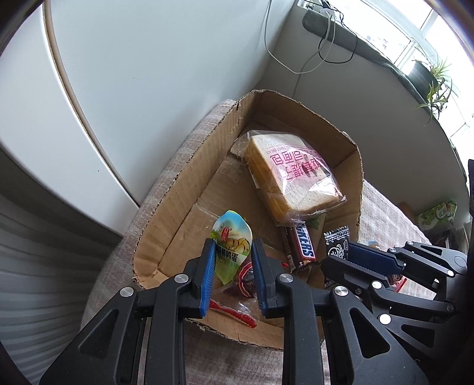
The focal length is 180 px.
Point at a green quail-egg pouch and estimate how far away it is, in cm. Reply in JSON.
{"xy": [231, 232], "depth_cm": 11.2}
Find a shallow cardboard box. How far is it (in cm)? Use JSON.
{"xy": [213, 183], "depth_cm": 20.5}
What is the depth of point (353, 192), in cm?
18.8
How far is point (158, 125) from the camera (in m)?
0.156
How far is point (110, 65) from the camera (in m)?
0.065
